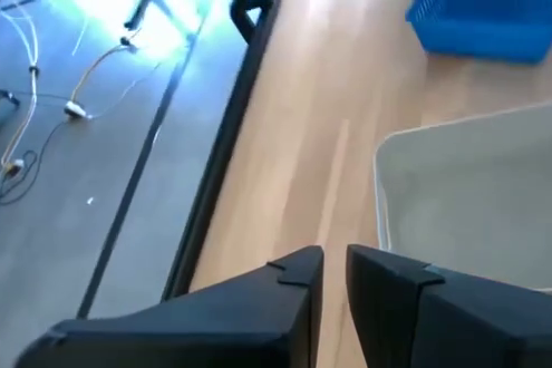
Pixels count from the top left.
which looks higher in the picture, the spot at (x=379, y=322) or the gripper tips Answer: The gripper tips
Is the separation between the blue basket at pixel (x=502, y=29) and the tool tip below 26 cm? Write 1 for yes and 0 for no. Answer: 0
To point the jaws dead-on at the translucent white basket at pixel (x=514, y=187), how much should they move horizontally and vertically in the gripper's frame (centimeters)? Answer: Right: 19.6 cm, then down: 4.6 cm
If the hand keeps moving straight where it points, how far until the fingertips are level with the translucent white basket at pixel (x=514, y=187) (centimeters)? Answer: 23.4 cm
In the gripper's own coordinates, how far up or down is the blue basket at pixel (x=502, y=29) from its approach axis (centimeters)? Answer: Up: 9.9 cm
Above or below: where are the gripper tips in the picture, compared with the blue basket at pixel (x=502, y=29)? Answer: Below
